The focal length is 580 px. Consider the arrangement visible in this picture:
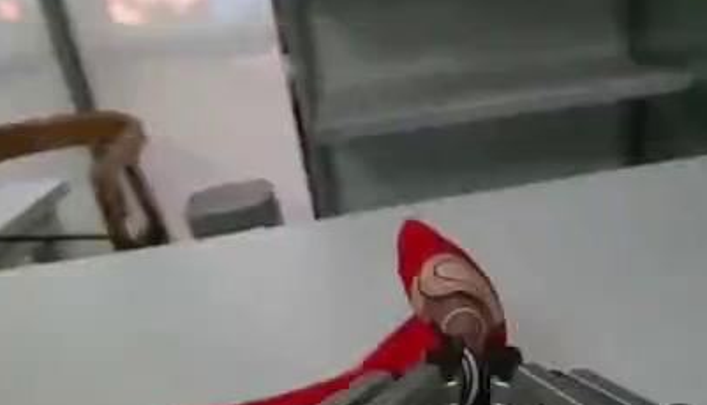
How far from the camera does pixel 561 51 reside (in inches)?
63.05

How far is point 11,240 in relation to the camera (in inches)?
30.73

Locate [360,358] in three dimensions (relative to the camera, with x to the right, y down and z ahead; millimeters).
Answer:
(6, 108, 403)

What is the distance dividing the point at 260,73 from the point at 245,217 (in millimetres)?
478

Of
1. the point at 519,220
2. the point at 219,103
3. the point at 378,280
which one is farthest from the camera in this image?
the point at 219,103

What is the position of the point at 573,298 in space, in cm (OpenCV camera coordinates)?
(16.6, 7.2, 41.8)

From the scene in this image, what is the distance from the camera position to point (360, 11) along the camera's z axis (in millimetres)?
1568

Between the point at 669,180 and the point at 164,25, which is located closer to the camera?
the point at 669,180

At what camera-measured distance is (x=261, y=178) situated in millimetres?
1943

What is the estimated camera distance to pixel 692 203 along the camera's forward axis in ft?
1.73

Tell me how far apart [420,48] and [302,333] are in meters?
1.29

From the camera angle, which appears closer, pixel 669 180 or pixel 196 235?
pixel 669 180

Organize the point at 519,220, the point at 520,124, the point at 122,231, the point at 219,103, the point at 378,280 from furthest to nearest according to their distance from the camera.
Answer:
1. the point at 219,103
2. the point at 520,124
3. the point at 122,231
4. the point at 519,220
5. the point at 378,280

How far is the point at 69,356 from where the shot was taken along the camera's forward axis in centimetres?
47.6

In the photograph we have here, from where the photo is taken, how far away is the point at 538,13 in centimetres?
156.6

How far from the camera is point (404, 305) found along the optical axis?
0.46m

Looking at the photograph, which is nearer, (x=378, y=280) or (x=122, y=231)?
(x=378, y=280)

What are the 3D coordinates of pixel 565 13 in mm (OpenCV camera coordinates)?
(591, -530, 1566)

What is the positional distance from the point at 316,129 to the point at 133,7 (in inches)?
31.57

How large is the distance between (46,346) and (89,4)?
1.54 meters

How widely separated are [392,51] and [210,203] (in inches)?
25.95

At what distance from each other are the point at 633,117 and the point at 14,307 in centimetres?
158.8

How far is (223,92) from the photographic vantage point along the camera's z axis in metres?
1.86
